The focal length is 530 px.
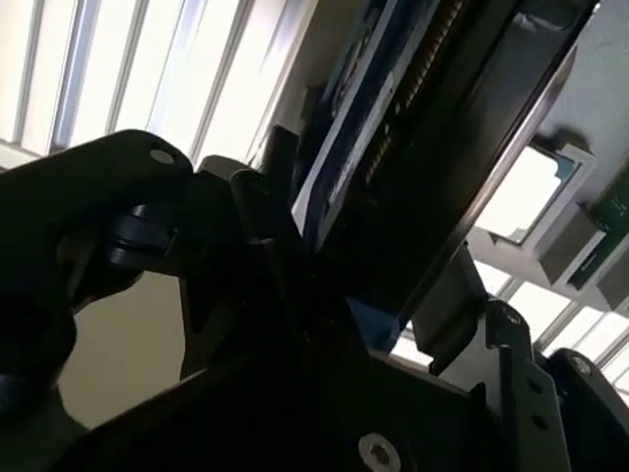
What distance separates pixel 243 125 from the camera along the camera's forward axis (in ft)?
0.804

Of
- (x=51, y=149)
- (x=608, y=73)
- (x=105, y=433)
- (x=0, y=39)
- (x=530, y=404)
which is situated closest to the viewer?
(x=105, y=433)

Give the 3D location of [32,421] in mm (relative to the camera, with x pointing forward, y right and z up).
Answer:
(64, -33, -22)

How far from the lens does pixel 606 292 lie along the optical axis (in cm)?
25.8

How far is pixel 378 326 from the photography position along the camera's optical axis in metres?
0.101

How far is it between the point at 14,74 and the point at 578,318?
310 mm

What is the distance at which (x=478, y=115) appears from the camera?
3.08 inches

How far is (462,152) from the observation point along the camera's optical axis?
82 millimetres

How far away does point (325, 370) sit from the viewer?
0.075 m

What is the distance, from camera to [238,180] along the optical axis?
4.58 inches

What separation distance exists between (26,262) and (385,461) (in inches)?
2.12

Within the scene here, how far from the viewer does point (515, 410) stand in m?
0.084

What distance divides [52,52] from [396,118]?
0.209m

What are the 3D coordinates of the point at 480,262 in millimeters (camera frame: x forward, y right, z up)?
(267, 85, -13)

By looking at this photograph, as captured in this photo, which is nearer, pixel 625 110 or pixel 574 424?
pixel 574 424

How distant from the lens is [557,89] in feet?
0.255

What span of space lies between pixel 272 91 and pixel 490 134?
16.9cm

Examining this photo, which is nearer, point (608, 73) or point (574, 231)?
point (608, 73)

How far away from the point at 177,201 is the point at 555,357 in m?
0.086

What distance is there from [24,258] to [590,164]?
0.737 feet

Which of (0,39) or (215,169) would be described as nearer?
(215,169)

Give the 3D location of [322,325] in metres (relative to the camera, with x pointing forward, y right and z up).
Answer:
(0.084, 0.001, -0.014)

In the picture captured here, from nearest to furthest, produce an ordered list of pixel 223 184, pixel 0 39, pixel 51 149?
pixel 223 184 → pixel 0 39 → pixel 51 149
